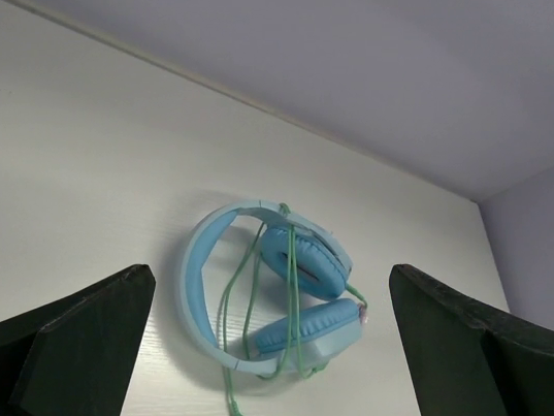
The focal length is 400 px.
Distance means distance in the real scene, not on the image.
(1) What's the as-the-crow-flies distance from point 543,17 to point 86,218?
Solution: 60.6 centimeters
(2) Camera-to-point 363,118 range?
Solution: 67.4 centimeters
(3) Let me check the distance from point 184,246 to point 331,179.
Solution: 31.6 centimeters
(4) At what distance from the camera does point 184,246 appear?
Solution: 41.0 centimeters
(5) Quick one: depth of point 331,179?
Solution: 65.3 centimeters
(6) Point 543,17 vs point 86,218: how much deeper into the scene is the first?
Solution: 11.7 centimeters
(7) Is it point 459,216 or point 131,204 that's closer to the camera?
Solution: point 131,204
